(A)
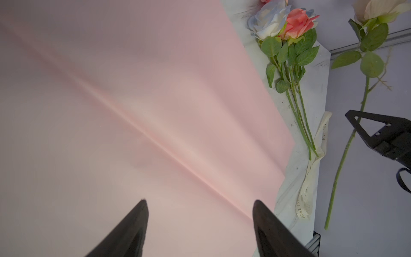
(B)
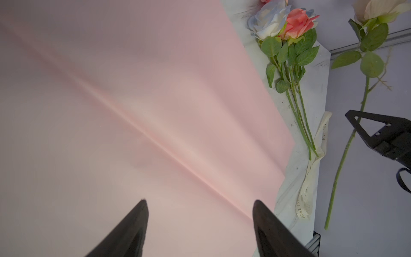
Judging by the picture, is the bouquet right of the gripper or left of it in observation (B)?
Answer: right
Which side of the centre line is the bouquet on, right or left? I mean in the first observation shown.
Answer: right
